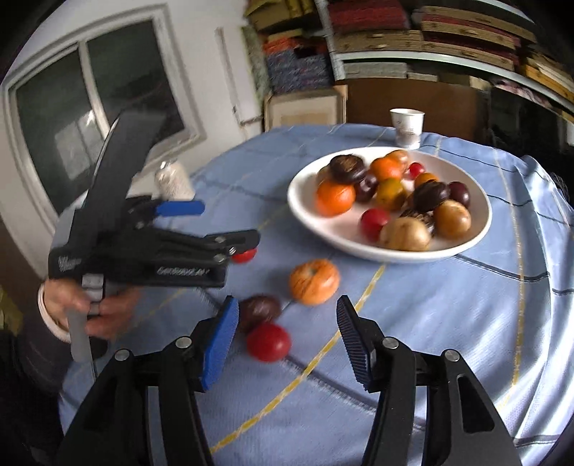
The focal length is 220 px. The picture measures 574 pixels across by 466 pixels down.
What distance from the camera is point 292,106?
51.68 inches

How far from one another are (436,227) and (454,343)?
11.6 centimetres

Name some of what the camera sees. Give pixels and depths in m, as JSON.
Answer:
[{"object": "paper cup", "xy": [407, 127], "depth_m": 0.365}, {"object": "orange striped fruit", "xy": [314, 281], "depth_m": 0.167}, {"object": "dark fruit", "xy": [259, 310], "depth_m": 0.154}, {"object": "red tomato", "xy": [268, 341], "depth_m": 0.142}, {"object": "white plate", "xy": [305, 215], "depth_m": 0.227}]

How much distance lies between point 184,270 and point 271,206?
212 mm

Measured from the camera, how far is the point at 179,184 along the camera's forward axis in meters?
0.371

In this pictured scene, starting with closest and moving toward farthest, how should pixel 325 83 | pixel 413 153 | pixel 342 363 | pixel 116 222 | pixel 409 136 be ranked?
pixel 116 222, pixel 342 363, pixel 413 153, pixel 409 136, pixel 325 83

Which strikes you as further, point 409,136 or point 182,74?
point 182,74

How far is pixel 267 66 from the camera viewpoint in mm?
1330

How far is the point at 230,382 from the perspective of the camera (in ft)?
0.459

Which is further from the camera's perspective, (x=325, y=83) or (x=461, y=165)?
(x=325, y=83)

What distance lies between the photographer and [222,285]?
131 millimetres

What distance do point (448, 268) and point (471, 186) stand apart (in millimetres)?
137

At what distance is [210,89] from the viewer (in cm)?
115.1

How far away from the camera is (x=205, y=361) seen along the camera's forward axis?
2.71 inches

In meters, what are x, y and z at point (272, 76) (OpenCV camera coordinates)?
(-0.126, -1.325, 1.369)

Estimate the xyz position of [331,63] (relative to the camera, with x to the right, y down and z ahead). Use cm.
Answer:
(28.1, -119.1, 106.6)

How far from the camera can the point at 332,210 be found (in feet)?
0.780

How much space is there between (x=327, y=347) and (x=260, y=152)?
0.502 m
